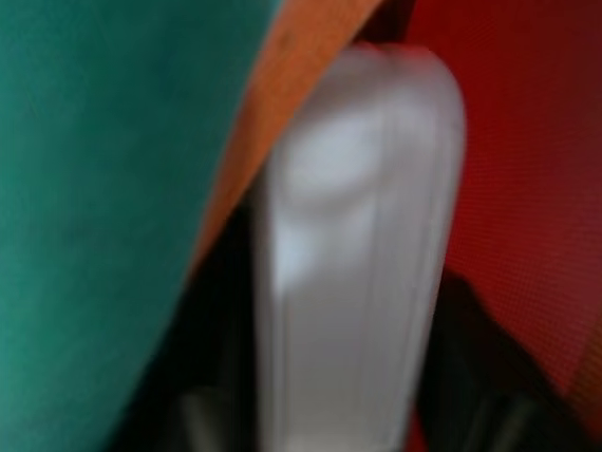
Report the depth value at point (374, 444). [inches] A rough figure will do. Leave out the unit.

3

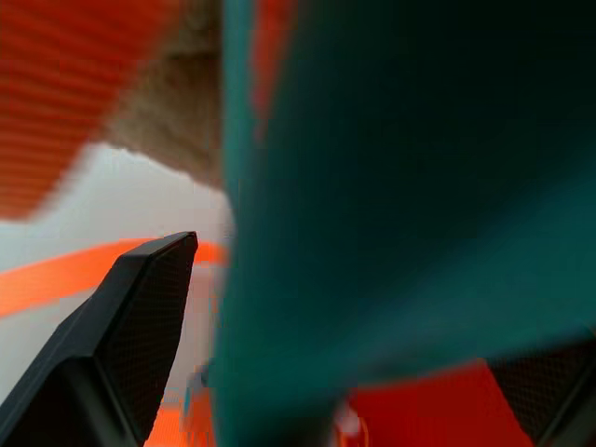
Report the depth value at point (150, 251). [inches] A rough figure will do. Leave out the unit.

3

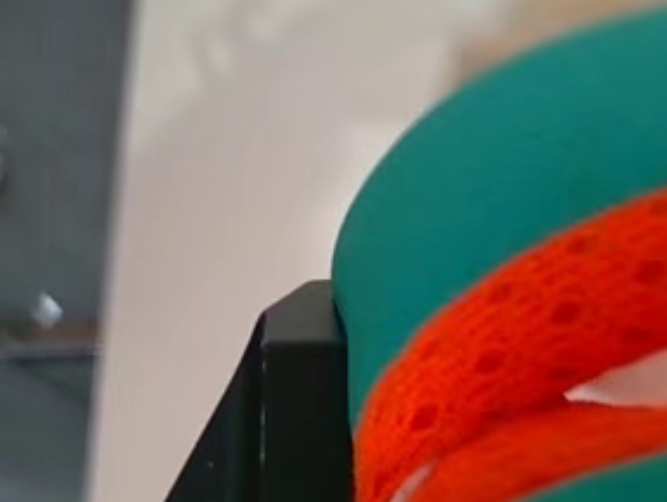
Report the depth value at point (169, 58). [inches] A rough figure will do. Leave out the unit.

15

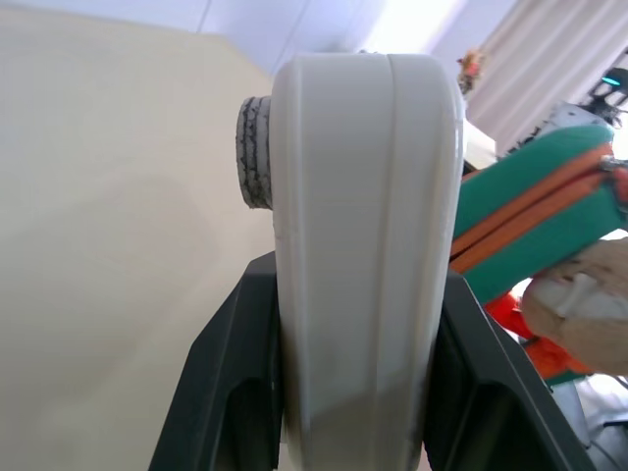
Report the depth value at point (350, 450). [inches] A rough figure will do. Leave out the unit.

3

